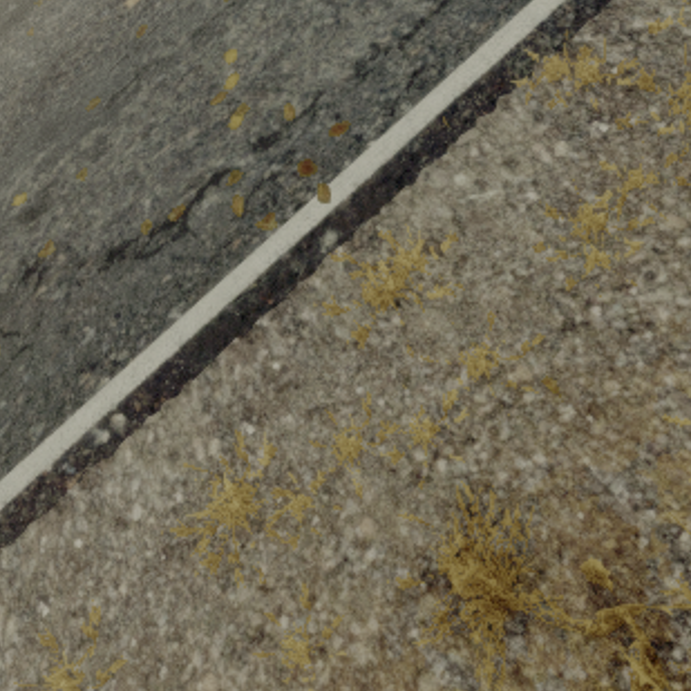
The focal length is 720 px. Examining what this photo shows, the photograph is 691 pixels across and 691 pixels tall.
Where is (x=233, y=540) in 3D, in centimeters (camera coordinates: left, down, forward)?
(57, 91, 374)

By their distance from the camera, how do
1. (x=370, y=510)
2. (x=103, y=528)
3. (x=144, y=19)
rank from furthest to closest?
(x=144, y=19)
(x=103, y=528)
(x=370, y=510)

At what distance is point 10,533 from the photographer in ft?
14.3

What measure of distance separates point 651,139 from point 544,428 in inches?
62.1

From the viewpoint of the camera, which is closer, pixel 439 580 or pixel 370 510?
pixel 439 580

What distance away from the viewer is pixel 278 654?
11.4 feet

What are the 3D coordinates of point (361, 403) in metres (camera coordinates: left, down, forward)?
(-0.06, 0.26, 3.79)

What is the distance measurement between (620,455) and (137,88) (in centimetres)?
445

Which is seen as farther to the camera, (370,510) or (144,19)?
(144,19)

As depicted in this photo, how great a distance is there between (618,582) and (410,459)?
0.96 m

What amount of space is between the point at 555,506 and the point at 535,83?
2.32m

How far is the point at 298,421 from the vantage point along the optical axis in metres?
3.91

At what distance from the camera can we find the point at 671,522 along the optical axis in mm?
3026

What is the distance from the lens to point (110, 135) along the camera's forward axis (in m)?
5.39

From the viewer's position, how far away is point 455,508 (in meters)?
3.39

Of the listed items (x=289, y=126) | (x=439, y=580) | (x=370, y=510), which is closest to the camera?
(x=439, y=580)

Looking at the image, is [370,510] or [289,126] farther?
[289,126]

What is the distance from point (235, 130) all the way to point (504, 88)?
1.84 metres

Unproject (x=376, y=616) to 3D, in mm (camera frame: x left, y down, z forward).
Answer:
(-109, 1103, 3365)

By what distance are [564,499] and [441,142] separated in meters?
2.05

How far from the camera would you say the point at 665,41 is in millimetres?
3825

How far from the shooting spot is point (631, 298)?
340cm

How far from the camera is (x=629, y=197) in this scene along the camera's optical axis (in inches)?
141
